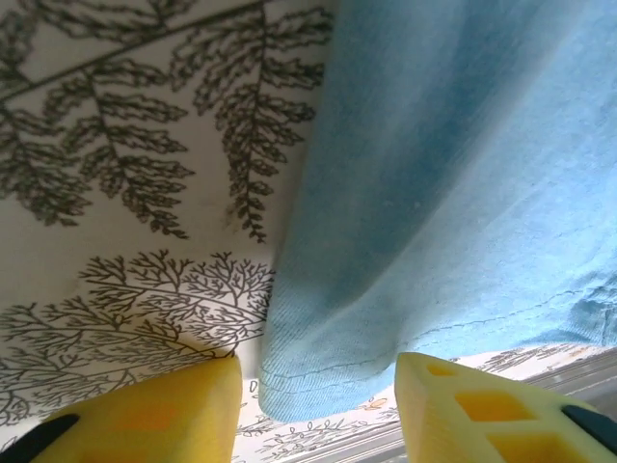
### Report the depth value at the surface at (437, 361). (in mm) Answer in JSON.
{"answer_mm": 82}

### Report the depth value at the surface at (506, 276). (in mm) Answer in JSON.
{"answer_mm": 97}

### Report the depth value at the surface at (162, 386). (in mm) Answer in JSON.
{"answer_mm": 73}

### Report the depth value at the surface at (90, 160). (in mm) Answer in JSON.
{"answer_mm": 45}

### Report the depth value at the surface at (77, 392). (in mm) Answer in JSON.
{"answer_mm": 79}

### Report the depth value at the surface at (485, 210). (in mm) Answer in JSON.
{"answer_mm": 76}

